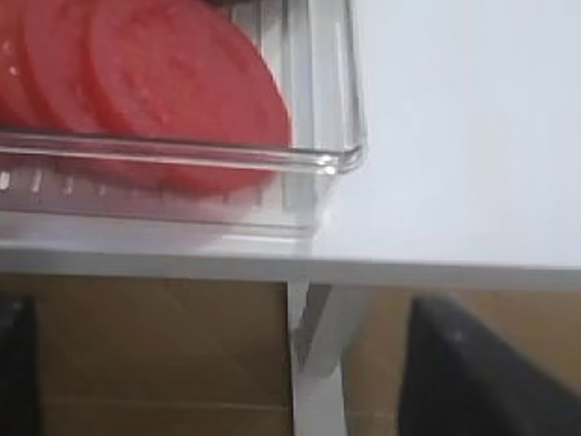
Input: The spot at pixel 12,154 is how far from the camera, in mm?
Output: 261 mm
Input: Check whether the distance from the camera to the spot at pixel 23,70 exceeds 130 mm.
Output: yes
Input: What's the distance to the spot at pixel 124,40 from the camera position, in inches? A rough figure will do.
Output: 11 in
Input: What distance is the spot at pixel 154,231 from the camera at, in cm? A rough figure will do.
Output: 30 cm
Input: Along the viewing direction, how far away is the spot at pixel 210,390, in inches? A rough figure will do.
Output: 45 in
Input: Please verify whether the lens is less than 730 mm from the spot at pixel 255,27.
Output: yes
